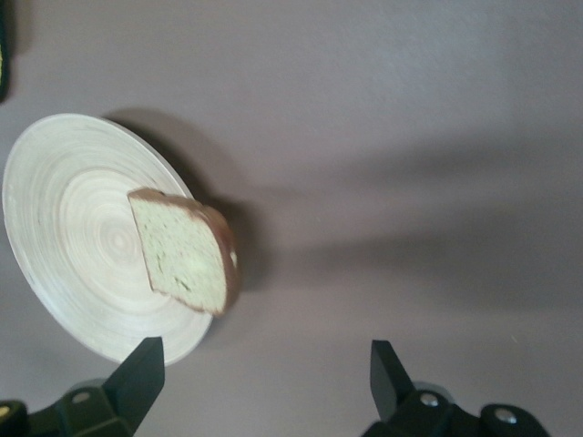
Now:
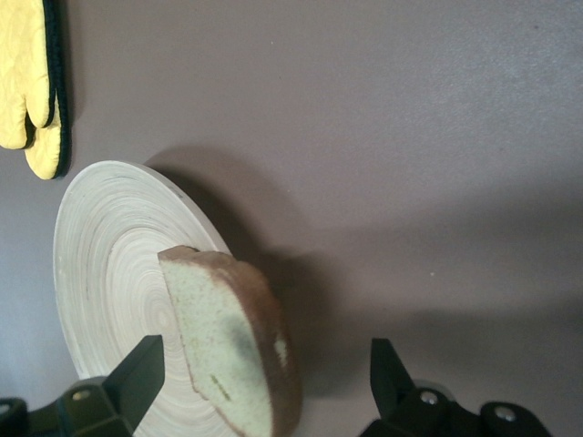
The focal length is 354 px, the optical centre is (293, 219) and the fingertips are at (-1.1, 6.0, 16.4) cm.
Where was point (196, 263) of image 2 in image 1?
[174, 204]
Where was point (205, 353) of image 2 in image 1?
[171, 262]
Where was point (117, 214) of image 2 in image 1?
[79, 155]
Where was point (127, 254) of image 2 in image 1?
[84, 188]
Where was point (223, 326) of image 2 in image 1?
[194, 245]
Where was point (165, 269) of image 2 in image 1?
[135, 205]
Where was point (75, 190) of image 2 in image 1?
[35, 131]
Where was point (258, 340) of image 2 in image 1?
[222, 253]
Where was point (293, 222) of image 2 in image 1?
[236, 178]
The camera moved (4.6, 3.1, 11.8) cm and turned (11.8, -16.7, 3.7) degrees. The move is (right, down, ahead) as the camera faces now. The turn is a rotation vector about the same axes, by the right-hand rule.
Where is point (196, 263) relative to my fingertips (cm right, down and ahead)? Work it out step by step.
In image 1: (174, 204)
Lens distortion: small
Without the rotation = (174, 204) rotated by (-11.8, 16.7, -3.7) degrees = (282, 281)
Disparity in x = 282 − 196 = 86 px
Pixels from centre = 282 − 293 = -11 px
Depth = (focal length × move right − pixels from centre × move ahead) ÷ disparity = (354 × 4.6 − (-11) × 11.8) ÷ 86 = (1628.4 − (-129.8)) ÷ 86 = 1758.2 ÷ 86 = 20.4 cm
Right of the camera = (x − centre x) × depth ÷ focal length = (196 − 293) × 20.4 ÷ 354 = -5.6 cm
Down from the camera = (y − centre y) × depth ÷ focal length = (263 − 219) × 20.4 ÷ 354 = 2.5 cm
Offset = (right, down, depth) − fingertips = (-5.6, 2.5, 20.4) − (-1.1, 6.0, 16.4) = (-4.5, -3.5, 4.0) cm
Would closing now pinch that exact spot? no
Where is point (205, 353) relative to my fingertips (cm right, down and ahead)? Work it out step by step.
In image 1: (171, 262)
Lens distortion: small
Without the rotation = (171, 262) rotated by (-11.8, 16.7, -3.7) degrees = (281, 339)
Disparity in x = 281 − 205 = 76 px
Pixels from centre = 281 − 293 = -12 px
Depth = (focal length × move right − pixels from centre × move ahead) ÷ disparity = (354 × 4.6 − (-12) × 11.8) ÷ 76 = (1628.4 − (-141.6)) ÷ 76 = 1770 ÷ 76 = 23.3 cm
Right of the camera = (x − centre x) × depth ÷ focal length = (205 − 293) × 23.3 ÷ 354 = -5.8 cm
Down from the camera = (y − centre y) × depth ÷ focal length = (353 − 219) × 23.3 ÷ 354 = 8.8 cm
Offset = (right, down, depth) − fingertips = (-5.8, 8.8, 23.3) − (-1.1, 6.0, 16.4) = (-4.7, 2.8, 6.9) cm
Would closing now pinch that exact spot? no
